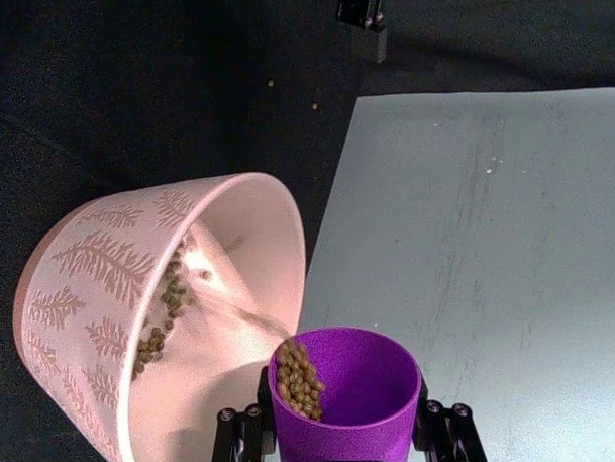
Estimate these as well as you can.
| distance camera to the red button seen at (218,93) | red button not visible |
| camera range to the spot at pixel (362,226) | 77.4 cm |
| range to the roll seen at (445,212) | not in view |
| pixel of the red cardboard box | not in the image |
